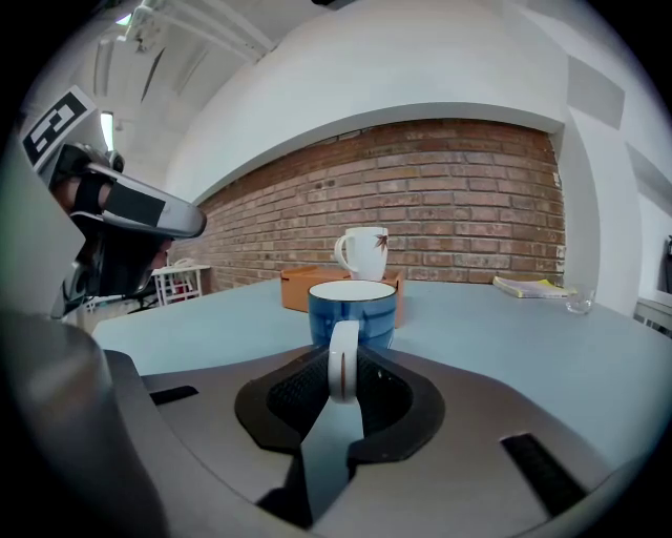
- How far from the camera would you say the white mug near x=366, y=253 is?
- 25.2 centimetres
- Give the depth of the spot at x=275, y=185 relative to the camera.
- 84.6 centimetres
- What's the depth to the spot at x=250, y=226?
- 97.8 centimetres
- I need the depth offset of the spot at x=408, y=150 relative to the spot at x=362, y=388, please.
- 44.9 centimetres
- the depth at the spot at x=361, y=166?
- 62.5 centimetres
